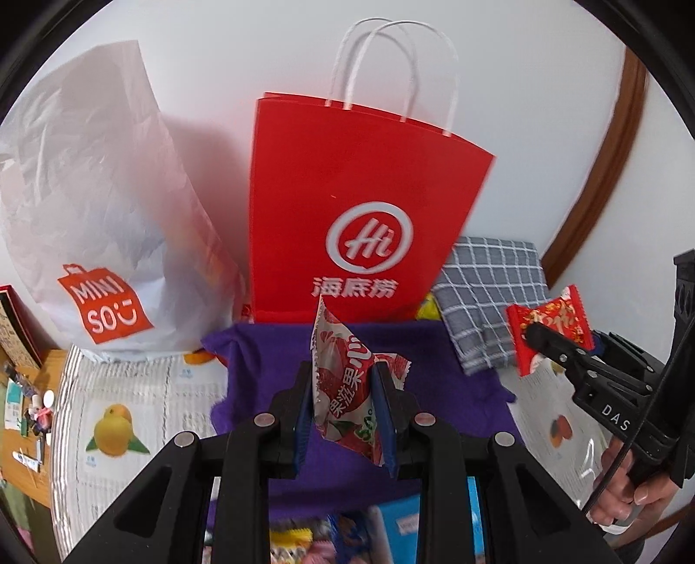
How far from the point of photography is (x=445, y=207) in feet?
0.797

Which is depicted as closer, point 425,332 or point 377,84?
point 377,84

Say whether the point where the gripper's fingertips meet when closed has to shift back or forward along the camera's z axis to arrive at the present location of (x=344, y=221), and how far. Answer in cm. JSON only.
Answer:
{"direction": "forward", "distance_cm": 9.8}

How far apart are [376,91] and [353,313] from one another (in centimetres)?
27.2

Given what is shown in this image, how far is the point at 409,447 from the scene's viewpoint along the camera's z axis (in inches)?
2.65

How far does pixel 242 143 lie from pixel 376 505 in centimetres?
38.1

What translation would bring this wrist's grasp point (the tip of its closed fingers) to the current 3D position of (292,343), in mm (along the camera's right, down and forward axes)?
(-61, 15, 179)

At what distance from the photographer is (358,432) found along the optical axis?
111 mm

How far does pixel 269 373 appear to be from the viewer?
291mm

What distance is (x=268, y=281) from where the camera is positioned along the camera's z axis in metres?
0.265

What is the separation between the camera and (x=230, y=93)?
196 millimetres

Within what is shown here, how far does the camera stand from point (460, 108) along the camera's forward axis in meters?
0.261

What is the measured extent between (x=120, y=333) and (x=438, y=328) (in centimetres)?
39.4

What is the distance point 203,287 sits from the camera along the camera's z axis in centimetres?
23.8

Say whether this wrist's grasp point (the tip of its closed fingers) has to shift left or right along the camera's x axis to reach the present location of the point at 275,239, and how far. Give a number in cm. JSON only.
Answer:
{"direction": "left", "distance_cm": 6.0}

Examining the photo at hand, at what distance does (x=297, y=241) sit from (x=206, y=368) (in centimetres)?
18.3

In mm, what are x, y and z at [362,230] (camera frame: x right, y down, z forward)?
(18, -66, 240)

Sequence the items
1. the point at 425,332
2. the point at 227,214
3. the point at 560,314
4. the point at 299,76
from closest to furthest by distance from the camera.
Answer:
the point at 560,314, the point at 299,76, the point at 227,214, the point at 425,332

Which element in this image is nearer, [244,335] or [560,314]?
[560,314]

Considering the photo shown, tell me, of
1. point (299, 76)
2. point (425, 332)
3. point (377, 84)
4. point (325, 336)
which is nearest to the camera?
point (325, 336)

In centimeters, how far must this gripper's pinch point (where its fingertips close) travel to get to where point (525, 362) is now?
13.7

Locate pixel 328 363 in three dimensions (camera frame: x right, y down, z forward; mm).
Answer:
(-7, 28, 118)

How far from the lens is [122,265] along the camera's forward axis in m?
0.154

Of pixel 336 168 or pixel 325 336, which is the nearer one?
pixel 325 336

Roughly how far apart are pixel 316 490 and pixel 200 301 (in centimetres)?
21.8

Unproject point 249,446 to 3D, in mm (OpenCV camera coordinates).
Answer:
(-25, 39, 61)

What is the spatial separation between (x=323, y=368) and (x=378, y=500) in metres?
0.165
